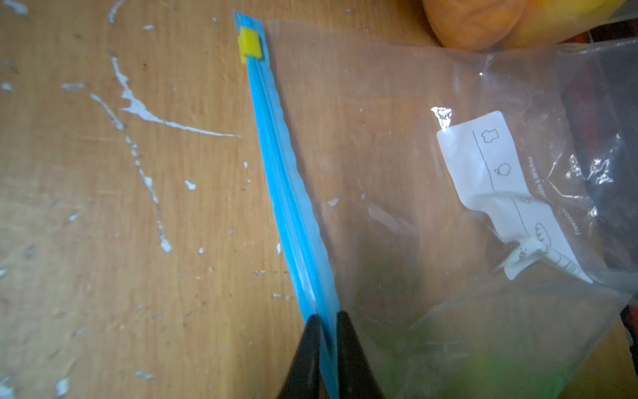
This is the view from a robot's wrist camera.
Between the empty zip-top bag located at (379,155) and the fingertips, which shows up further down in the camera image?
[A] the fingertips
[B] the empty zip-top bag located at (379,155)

A

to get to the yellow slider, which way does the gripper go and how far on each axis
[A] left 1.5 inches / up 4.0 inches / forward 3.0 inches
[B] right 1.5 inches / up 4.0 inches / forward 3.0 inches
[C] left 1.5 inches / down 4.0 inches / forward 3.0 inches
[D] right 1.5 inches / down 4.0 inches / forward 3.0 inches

A

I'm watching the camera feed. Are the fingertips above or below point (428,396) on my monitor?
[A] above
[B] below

A

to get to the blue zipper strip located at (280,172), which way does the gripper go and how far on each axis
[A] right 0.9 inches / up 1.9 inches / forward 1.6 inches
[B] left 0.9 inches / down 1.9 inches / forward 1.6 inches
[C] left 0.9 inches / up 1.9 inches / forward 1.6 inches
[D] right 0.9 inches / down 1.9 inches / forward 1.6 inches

C

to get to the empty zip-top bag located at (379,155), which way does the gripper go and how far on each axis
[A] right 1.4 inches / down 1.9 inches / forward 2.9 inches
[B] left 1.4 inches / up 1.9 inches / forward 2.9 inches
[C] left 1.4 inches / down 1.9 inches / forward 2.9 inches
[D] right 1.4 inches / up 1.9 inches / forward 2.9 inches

D

